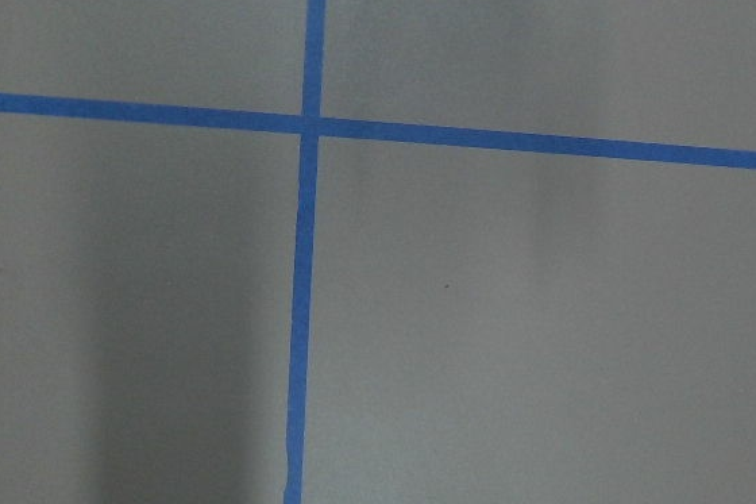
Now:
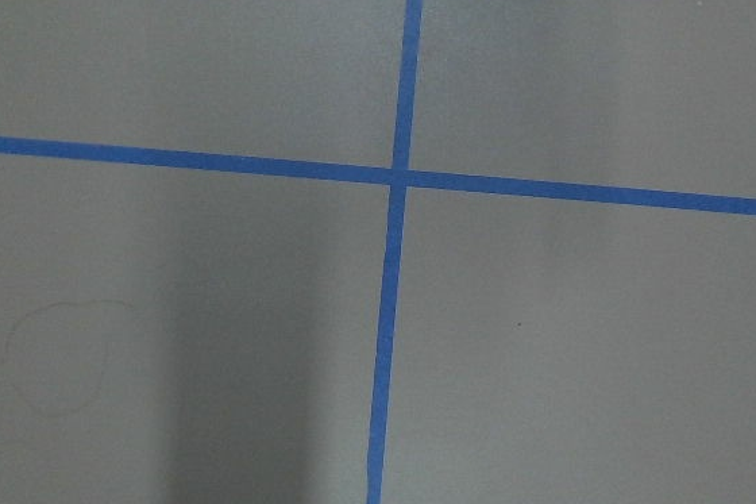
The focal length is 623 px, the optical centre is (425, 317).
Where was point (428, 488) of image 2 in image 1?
[354, 463]
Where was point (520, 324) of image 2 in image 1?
[448, 286]
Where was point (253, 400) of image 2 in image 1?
[157, 376]
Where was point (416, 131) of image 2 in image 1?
[328, 73]
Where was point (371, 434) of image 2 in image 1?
[290, 408]
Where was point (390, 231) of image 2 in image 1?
[303, 186]
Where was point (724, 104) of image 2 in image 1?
[666, 40]
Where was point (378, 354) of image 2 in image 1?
[294, 322]
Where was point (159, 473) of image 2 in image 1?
[58, 458]
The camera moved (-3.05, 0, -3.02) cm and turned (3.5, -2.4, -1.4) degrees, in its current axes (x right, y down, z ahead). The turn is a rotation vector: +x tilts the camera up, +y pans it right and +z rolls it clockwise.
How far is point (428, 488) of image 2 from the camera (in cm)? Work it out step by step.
Match in image 1: (354, 463)
Lens distortion: small
Corrected for the turn = (354, 463) rotated by (-3.5, 2.4, 1.4) degrees = (375, 502)
Disparity in x = 375 - 428 = -53 px
Pixels from centre = 375 - 425 = -50 px
Depth = (focal length * move right - pixels from centre * move ahead) / disparity = (623 * (-3.05) - (-50) * (-3.02)) / (-53) = (-1900.15 - 151) / (-53) = -2051.15 / (-53) = 38.7 cm
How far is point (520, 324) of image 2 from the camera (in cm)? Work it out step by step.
Match in image 1: (448, 286)
Lens distortion: small
Corrected for the turn = (448, 286) rotated by (-3.5, 2.4, 1.4) degrees = (474, 325)
Disparity in x = 474 - 520 = -46 px
Pixels from centre = 474 - 425 = 49 px
Depth = (focal length * move right - pixels from centre * move ahead) / disparity = (623 * (-3.05) - 49 * (-3.02)) / (-46) = (-1900.15 - (-147.98)) / (-46) = -1752.17 / (-46) = 38.1 cm
